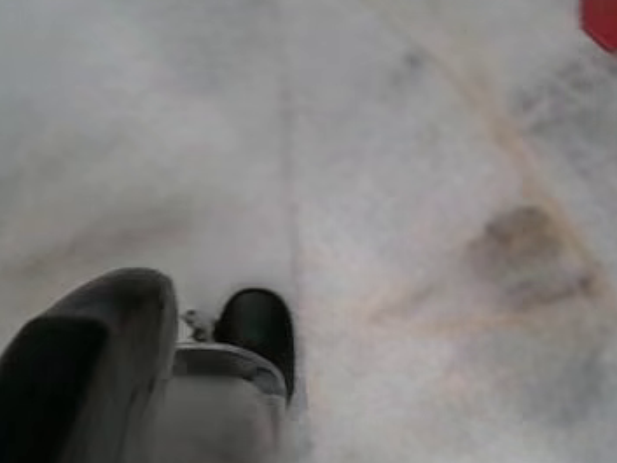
<question>What depth would a depth sensor at the camera report for point (243, 49) (inches)? Return JSON.</question>
<answer>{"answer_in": 26.0}</answer>
<question>What depth would a depth sensor at the camera report for point (539, 275) (inches)? Return JSON.</question>
<answer>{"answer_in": 25.8}</answer>
<question>What depth would a depth sensor at the camera report for point (385, 245) (inches)? Return JSON.</question>
<answer>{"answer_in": 25.7}</answer>
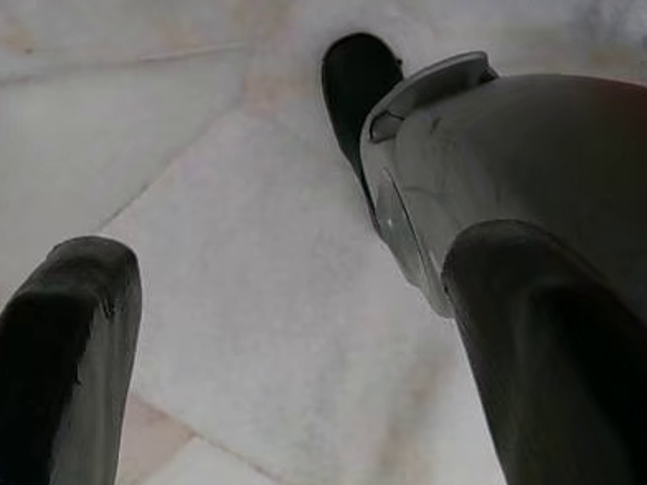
<question>What depth would a depth sensor at the camera report for point (278, 480) (inches)? Return JSON.</question>
<answer>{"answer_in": 28.3}</answer>
<question>What depth would a depth sensor at the camera report for point (228, 381) (inches)? Return JSON.</question>
<answer>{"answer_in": 26.9}</answer>
<question>What depth would a depth sensor at the camera report for point (14, 172) (inches)? Return JSON.</question>
<answer>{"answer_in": 24.1}</answer>
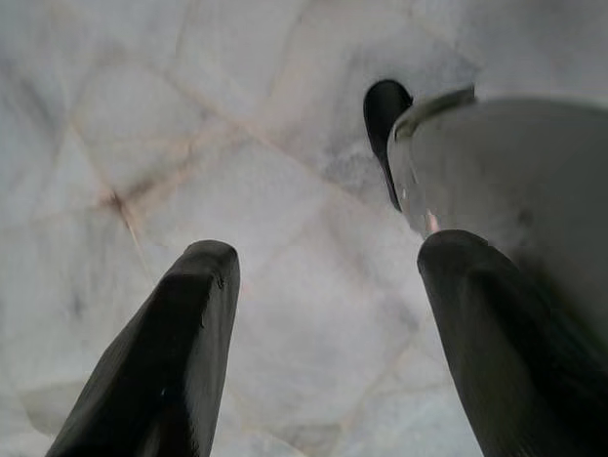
<question>What depth would a depth sensor at the camera report for point (82, 152) (inches)? Return JSON.</question>
<answer>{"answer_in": 24.6}</answer>
<question>What depth would a depth sensor at the camera report for point (217, 78) (inches)? Return JSON.</question>
<answer>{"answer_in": 22.7}</answer>
<question>What depth would a depth sensor at the camera report for point (123, 12) (inches)? Return JSON.</question>
<answer>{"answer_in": 22.2}</answer>
